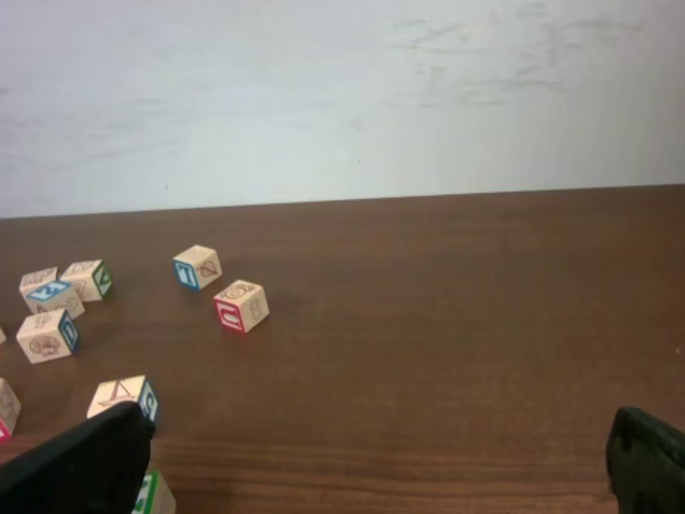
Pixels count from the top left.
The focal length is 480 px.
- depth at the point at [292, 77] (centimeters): 56.6
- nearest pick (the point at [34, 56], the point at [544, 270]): point at [544, 270]
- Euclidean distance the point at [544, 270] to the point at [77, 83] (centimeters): 58.6
